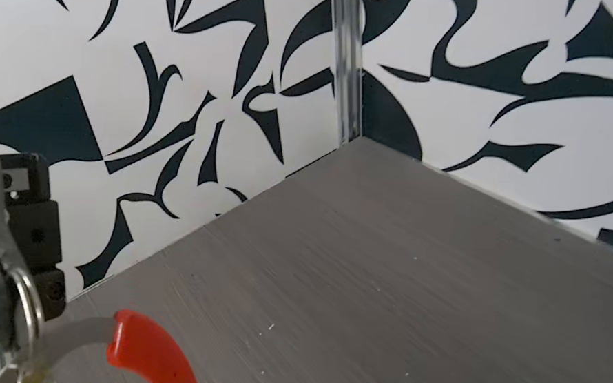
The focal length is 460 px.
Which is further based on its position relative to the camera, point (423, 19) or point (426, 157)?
point (426, 157)

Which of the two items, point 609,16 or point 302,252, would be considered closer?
point 609,16

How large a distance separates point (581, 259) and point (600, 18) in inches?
9.89

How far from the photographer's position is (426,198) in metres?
0.796

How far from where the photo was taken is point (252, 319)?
62.0 cm

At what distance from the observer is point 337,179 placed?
857mm

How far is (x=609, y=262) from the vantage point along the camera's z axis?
674 millimetres

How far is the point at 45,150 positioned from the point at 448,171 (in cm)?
64.8

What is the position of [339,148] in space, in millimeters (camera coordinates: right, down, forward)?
(48, -71, 938)

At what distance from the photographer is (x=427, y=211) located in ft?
2.531

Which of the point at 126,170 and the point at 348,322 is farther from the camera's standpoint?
the point at 126,170

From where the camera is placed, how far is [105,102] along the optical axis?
66.3 centimetres

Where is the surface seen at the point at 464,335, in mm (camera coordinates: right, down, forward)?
(167, 156, 595)

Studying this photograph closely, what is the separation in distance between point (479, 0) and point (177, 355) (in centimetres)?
70.5

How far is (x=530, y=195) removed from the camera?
0.780 meters

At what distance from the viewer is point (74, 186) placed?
0.675m

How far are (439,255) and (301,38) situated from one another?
1.345 feet
